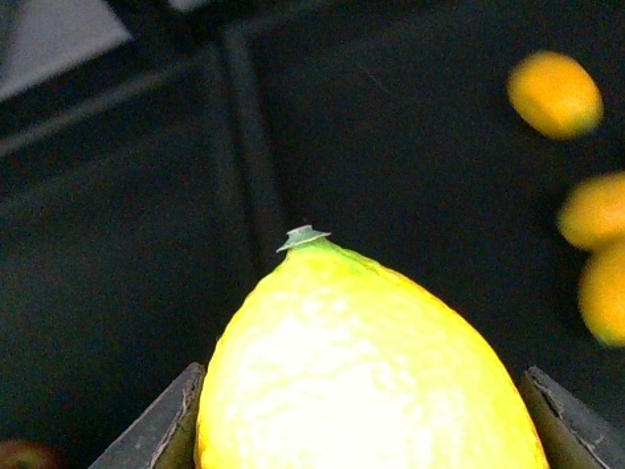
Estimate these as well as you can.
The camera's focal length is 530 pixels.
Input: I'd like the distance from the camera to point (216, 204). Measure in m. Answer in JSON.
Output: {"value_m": 0.611}
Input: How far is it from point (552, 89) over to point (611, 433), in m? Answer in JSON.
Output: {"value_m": 0.475}
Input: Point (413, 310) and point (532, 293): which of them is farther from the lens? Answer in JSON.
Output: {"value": "point (532, 293)"}
